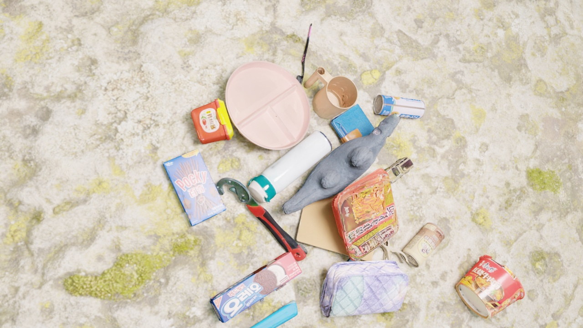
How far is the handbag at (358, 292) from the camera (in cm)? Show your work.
Endpoints: (321, 290), (408, 284)
Physical span ≈ 20.6 cm
Apparent span = √((408 - 321)² + (290 - 284)²) = 87 px
Focal length ≈ 420 px
Distance = focal length · physical span / apparent span = 420 · 20.6 / 87 = 99.4 cm
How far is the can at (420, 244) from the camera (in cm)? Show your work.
Endpoints: (439, 227), (408, 262)
Physical span ≈ 12.2 cm
Apparent span = √((439 - 408)² + (262 - 227)²) = 47 px
Distance = focal length · physical span / apparent span = 420 · 12.2 / 47 = 109.0 cm
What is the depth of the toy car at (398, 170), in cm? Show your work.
Endpoints: (388, 176), (411, 160)
Physical span ≈ 7.4 cm
Apparent span = √((411 - 388)² + (176 - 160)²) = 28 px
Distance = focal length · physical span / apparent span = 420 · 7.4 / 28 = 111.0 cm
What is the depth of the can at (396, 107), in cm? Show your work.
Endpoints: (373, 104), (425, 109)
Physical span ≈ 14.2 cm
Apparent span = √((425 - 373)² + (109 - 104)²) = 52 px
Distance = focal length · physical span / apparent span = 420 · 14.2 / 52 = 114.7 cm
